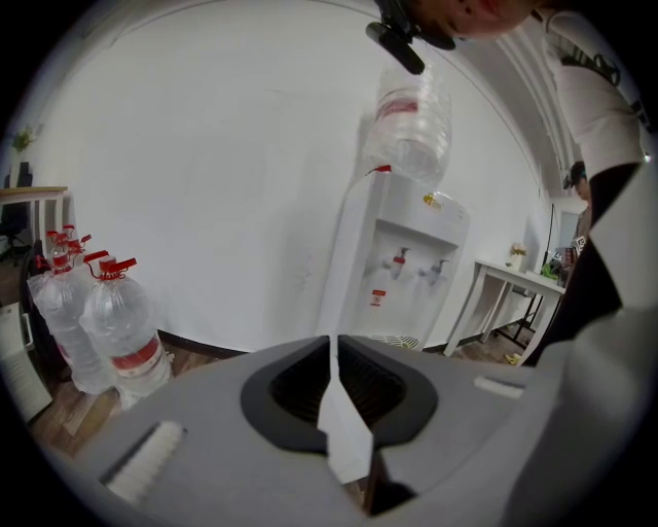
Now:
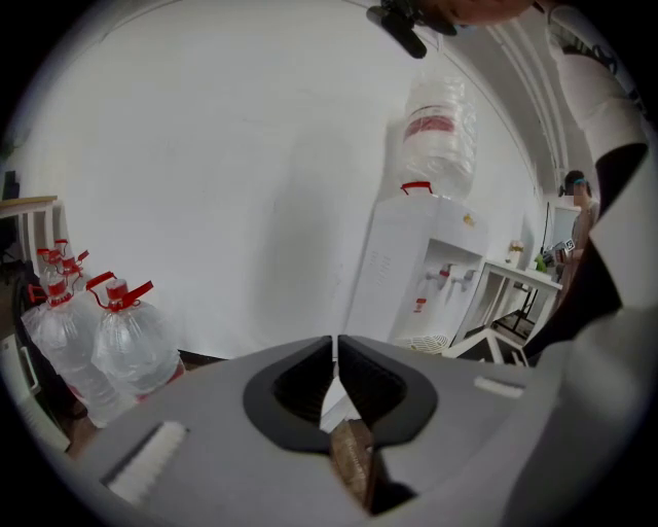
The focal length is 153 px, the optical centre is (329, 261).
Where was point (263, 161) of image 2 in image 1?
[237, 156]
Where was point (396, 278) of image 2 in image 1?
[347, 265]
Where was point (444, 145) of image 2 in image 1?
[408, 127]
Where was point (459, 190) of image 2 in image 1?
[425, 173]
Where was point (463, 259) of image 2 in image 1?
[432, 249]
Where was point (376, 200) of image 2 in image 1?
[347, 191]
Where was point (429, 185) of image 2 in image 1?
[390, 168]
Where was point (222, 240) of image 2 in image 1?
[199, 228]
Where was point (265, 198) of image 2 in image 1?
[237, 190]
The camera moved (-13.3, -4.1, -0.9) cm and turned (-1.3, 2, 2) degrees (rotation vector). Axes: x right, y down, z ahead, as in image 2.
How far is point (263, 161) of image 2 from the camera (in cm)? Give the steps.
Match in image 1: (237, 156)
Lens distortion: too large to triangulate
Depth by eye ≈ 40.0 cm
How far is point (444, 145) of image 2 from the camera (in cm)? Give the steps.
Match in image 1: (408, 127)
Lens distortion: too large to triangulate
Depth by eye ≈ 29.3 cm
